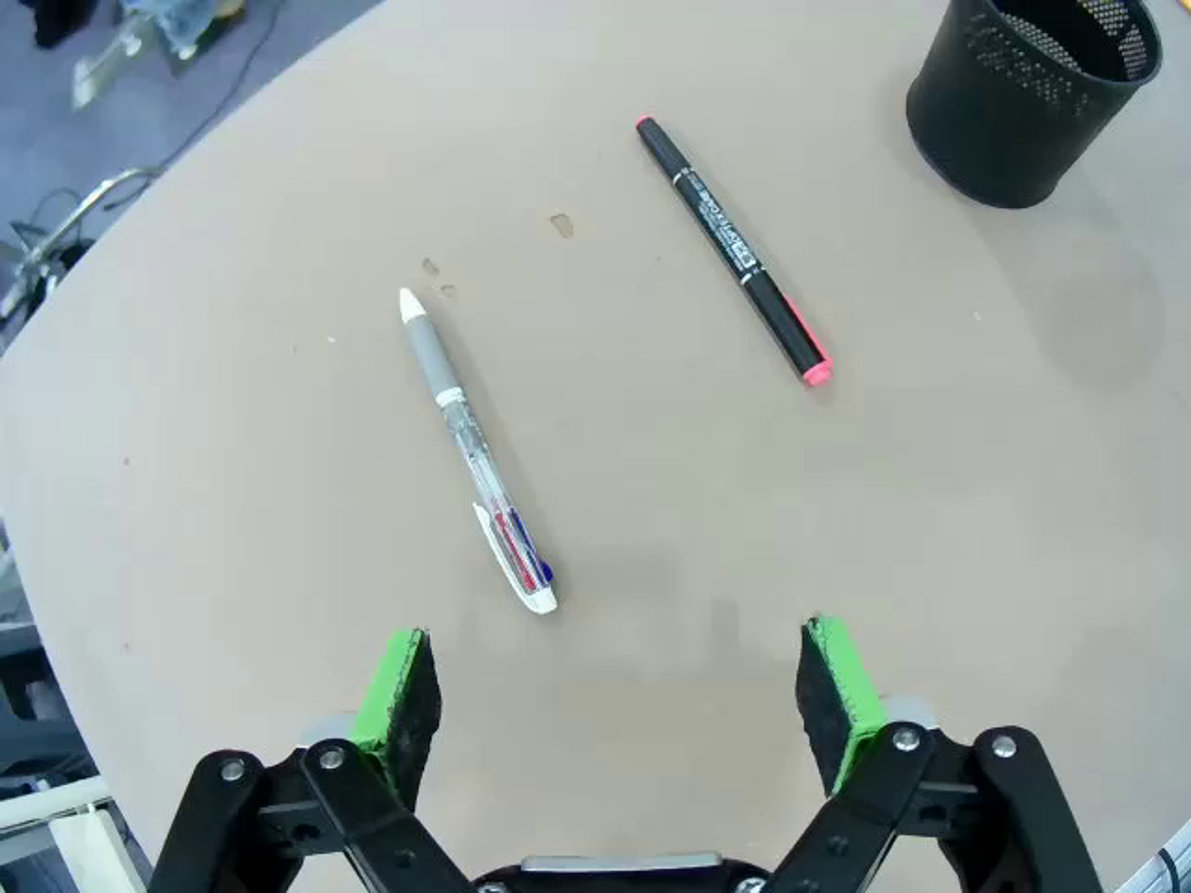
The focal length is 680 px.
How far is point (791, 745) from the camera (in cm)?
23.0
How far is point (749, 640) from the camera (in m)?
0.237
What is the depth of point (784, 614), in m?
0.236
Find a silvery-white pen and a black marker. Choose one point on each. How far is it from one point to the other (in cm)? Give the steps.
Silvery-white pen: at (473, 454), depth ≈ 25.4 cm
Black marker: at (732, 248), depth ≈ 24.8 cm
Offset across the image ≈ 12.7 cm
Depth offset = 25.4 − 24.8 = 0.6 cm
Distance = √(offset across the image² + depth offset²) = √(12.7² + 0.6²) = 12.7 cm
